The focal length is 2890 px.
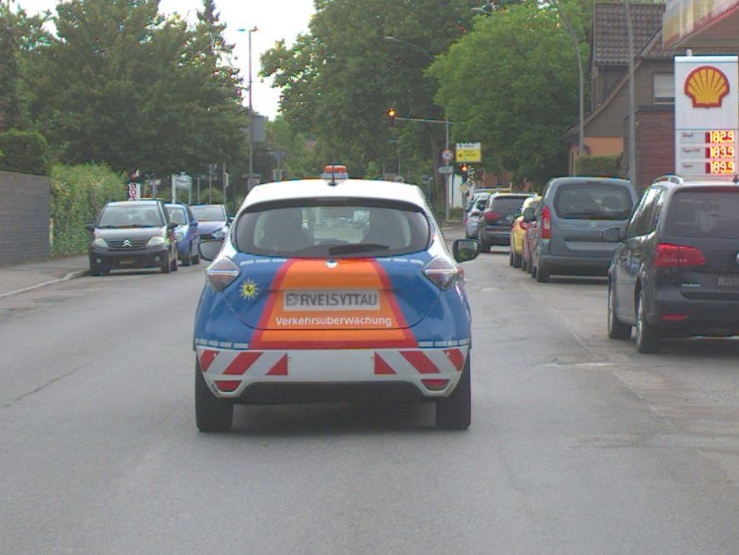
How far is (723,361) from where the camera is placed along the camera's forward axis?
2549 cm

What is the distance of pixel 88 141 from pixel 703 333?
53.9 meters

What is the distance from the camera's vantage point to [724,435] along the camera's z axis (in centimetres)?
1768

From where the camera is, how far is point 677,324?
26.5 m

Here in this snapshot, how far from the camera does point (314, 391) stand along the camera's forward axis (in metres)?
16.9

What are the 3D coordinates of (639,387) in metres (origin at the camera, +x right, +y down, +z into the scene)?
(2.05, 0.83, 21.91)

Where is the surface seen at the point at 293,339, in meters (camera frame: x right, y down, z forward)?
(-0.44, 0.35, 16.86)

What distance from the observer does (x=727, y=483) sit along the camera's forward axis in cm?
1462

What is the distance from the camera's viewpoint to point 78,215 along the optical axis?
69649 millimetres

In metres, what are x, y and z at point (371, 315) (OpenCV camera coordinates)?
(0.01, 0.22, 16.89)

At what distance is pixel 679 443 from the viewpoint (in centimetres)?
1700

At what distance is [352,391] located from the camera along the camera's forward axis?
16.8 meters

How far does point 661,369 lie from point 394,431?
6981 millimetres

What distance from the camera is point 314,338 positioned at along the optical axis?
16.8 m
